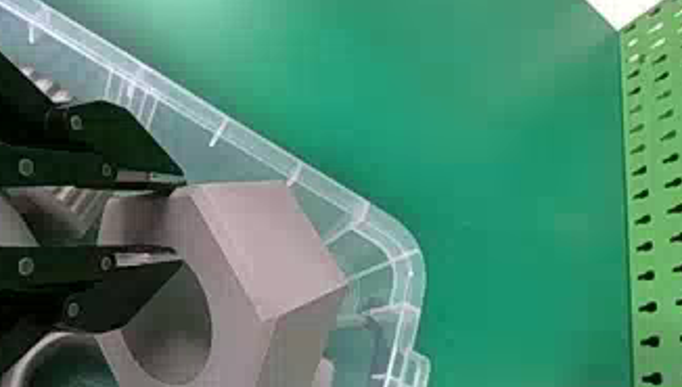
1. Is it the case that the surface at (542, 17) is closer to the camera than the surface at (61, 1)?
No
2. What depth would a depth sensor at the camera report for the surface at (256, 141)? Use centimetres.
Depth: 25.7 centimeters.
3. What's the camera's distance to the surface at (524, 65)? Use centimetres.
I'd estimate 72.6 centimeters.
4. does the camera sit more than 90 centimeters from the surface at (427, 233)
No
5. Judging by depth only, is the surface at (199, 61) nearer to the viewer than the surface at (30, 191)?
No
